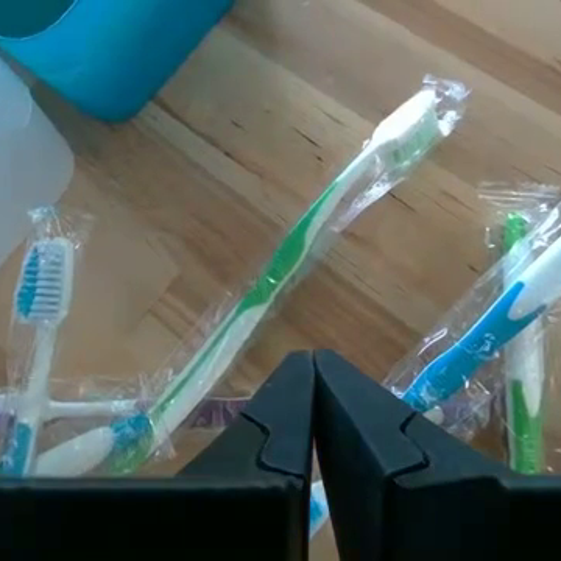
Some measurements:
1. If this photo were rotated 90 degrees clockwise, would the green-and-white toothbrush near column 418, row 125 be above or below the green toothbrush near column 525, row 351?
Above.
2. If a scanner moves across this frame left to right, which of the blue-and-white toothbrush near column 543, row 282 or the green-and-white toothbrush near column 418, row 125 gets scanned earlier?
The green-and-white toothbrush.
